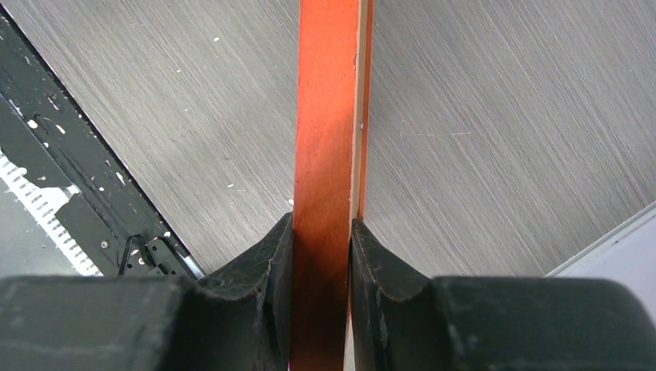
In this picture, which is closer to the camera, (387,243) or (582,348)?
(582,348)

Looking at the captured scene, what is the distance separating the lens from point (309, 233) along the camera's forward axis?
11.7 cm

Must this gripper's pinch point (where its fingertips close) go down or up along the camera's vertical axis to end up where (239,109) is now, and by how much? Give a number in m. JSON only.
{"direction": "up", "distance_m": 0.116}

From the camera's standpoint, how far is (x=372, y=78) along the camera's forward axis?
0.44m

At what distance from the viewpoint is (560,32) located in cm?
44.5

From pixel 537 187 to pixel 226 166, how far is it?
1.395 feet

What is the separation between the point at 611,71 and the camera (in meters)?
0.46

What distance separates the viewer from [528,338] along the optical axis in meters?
0.03

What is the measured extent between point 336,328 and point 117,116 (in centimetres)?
43.4

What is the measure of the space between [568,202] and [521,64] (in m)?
0.20

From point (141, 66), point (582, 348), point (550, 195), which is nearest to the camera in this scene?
point (582, 348)

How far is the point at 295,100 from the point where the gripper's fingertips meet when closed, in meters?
0.31

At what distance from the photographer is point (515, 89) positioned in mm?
448

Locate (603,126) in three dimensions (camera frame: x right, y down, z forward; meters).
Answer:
(0.382, -0.084, 0.461)

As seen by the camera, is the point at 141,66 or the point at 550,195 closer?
the point at 141,66

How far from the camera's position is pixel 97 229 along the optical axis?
1.409 feet

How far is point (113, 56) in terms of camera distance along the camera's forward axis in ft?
1.37

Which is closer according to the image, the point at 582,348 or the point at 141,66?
the point at 582,348

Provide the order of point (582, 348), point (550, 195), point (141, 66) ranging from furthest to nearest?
point (550, 195)
point (141, 66)
point (582, 348)

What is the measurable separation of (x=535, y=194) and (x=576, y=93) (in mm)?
149

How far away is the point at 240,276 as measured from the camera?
8.1cm

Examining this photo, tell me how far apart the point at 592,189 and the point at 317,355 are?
518 millimetres

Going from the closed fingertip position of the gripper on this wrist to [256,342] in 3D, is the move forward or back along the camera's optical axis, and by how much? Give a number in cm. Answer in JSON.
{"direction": "back", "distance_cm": 8.6}

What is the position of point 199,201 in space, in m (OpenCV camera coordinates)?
(-0.170, 0.019, 0.438)

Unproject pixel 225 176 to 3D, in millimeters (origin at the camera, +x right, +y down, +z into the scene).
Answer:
(-136, -13, 436)

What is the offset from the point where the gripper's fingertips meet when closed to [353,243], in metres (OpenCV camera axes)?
(0.011, 0.003, -0.035)

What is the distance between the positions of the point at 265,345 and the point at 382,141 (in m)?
0.39
